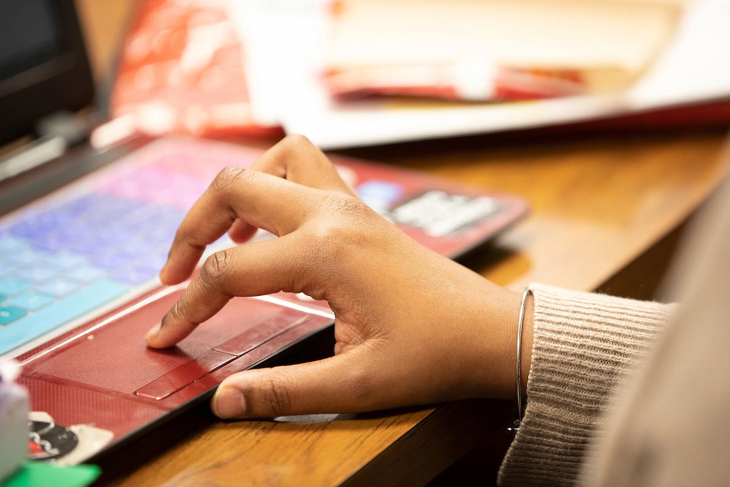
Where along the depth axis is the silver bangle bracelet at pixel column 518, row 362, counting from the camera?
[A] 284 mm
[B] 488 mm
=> [B] 488 mm
